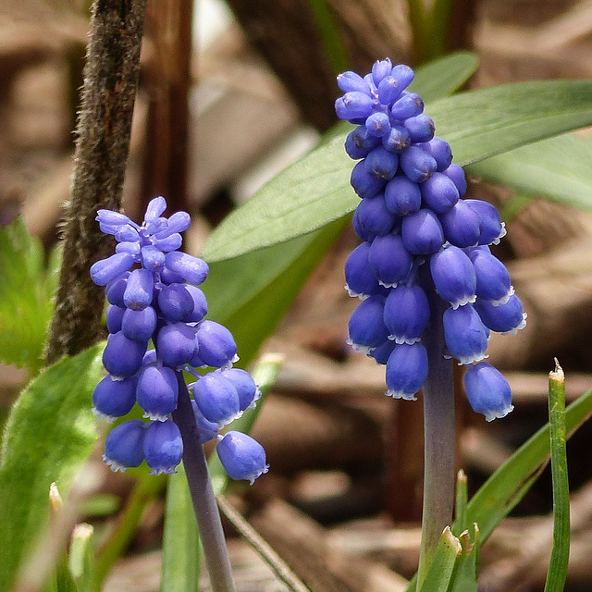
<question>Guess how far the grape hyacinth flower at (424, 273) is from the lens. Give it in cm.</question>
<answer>Estimated at 12.0 centimetres.</answer>
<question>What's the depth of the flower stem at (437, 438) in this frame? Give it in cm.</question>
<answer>I'd estimate 12.2 centimetres.</answer>
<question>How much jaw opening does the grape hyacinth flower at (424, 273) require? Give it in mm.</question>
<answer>Looks like 14 millimetres.</answer>
